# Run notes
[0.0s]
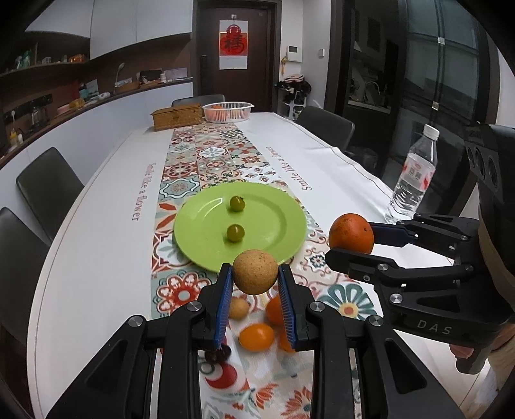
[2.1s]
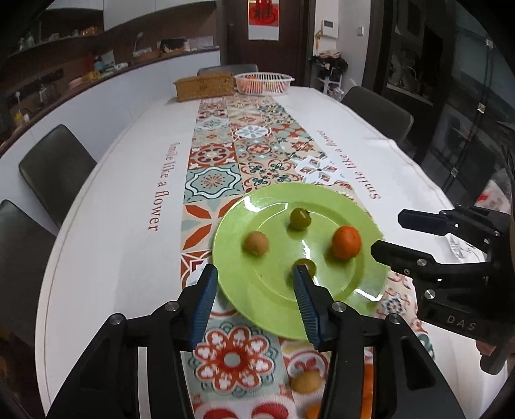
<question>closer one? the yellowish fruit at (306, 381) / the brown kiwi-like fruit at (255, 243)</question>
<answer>The yellowish fruit</answer>
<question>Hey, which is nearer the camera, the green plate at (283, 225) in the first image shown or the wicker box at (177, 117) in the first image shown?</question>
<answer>The green plate</answer>
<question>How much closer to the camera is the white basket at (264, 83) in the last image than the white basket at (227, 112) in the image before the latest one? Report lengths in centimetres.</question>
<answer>17.9 cm</answer>
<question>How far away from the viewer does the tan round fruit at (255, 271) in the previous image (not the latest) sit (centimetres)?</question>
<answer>~10.7 cm</answer>
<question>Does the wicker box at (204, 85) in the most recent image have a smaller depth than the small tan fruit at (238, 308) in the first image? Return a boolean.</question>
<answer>False</answer>
